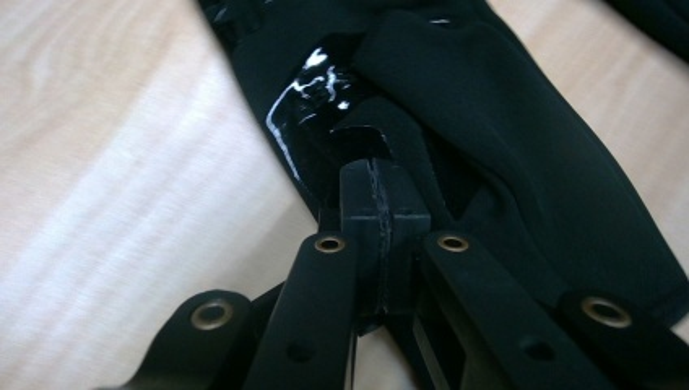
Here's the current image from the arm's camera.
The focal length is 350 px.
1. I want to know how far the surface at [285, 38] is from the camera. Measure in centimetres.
11.7 cm
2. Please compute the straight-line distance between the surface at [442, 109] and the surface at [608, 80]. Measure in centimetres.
7.4 cm
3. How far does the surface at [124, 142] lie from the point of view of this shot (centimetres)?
11.6 cm
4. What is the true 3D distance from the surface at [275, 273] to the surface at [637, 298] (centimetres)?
10.9 cm
